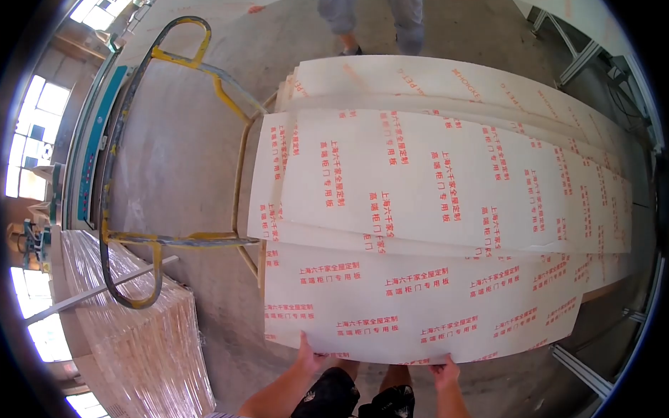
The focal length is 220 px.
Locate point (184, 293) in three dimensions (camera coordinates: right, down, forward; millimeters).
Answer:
(-977, 554, 1092)

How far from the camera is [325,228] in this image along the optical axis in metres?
0.571

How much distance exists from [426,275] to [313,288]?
31.9cm

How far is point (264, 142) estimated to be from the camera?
2.111ft

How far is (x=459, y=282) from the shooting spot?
1.663 feet

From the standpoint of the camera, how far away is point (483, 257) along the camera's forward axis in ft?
1.558

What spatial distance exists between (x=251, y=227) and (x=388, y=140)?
0.468m

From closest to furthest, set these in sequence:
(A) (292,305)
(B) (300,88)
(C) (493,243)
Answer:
1. (C) (493,243)
2. (A) (292,305)
3. (B) (300,88)

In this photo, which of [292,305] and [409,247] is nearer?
[409,247]

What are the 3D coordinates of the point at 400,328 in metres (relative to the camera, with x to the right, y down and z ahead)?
(0.187, 0.344, 0.537)

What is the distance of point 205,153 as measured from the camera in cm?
119.1

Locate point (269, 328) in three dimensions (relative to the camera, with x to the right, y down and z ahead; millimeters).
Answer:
(-219, 400, 629)

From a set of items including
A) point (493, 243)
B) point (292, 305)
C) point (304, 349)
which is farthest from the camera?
point (292, 305)

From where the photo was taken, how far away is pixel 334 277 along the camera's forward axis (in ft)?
1.949

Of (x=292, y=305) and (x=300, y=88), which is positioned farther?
(x=300, y=88)

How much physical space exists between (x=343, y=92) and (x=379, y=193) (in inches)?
14.45

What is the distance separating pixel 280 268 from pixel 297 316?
0.160 m

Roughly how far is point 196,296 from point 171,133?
47.49 inches

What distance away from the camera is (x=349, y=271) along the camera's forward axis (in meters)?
0.587

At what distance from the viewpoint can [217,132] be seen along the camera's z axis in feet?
3.886

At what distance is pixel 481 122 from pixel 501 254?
372mm

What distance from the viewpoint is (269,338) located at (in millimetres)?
629

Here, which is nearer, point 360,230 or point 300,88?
point 360,230
